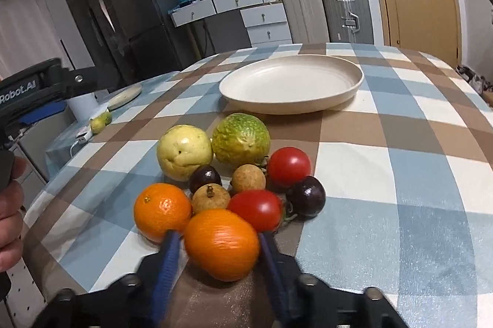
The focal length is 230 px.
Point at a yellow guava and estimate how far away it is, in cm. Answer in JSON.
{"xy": [185, 152], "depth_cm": 16.8}
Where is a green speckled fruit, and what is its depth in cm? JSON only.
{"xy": [240, 139], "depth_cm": 15.8}
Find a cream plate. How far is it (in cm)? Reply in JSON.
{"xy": [292, 84], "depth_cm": 28.9}
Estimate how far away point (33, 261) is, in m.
0.186
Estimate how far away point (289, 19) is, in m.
1.303
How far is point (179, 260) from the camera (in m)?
0.145
